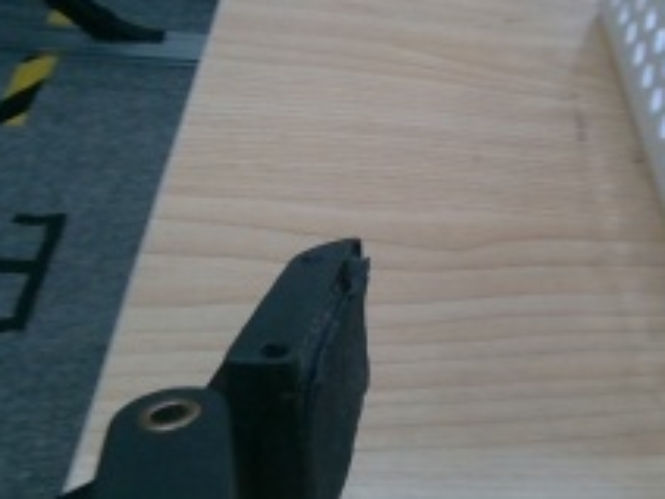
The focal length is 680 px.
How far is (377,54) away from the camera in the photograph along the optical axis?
0.286m

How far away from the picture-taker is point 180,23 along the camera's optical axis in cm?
134.8

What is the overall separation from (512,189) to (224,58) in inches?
5.03

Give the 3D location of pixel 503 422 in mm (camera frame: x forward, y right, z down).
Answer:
(177, 46, 46)

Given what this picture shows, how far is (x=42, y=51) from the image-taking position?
4.257ft

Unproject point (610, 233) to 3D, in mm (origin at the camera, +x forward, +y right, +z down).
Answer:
(221, 95, -5)

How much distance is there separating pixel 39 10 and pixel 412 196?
1.343 meters

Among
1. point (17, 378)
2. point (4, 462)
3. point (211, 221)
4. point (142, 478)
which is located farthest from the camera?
point (17, 378)

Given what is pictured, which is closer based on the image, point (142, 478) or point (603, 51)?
point (142, 478)

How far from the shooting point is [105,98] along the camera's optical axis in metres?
1.216

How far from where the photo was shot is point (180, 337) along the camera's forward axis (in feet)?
0.645

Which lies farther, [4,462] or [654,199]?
[4,462]

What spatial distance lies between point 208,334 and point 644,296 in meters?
0.133

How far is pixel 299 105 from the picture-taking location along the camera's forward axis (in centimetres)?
26.3

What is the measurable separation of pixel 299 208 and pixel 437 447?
0.302ft

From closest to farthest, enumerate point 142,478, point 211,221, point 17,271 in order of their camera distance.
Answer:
point 142,478 < point 211,221 < point 17,271

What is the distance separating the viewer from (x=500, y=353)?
7.52 inches

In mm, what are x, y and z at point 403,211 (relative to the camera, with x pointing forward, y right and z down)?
(227, 24, -13)

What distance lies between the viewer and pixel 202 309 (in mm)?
203

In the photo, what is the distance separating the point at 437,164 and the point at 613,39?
4.41 inches

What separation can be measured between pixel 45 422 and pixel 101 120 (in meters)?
0.529

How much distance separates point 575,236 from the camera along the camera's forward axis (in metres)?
0.220

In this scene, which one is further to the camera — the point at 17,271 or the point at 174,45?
the point at 174,45
